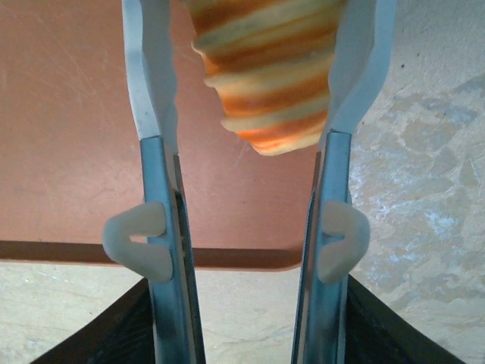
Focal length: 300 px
**The ridged golden roll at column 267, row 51: how do the jaws need to move on all three axes to get there?
Options: 1cm to the right; 6cm down; 6cm forward | 1cm to the right; 6cm up; 6cm forward**
1cm to the right; 6cm up; 6cm forward

**For alignment with the brown tray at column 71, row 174, what lateral step should the arm take?
Options: 11cm to the right | 11cm to the left**
11cm to the left

**What distance along the pointing axis separates the jaws from the brown tray?
Options: 9cm | 16cm**
9cm

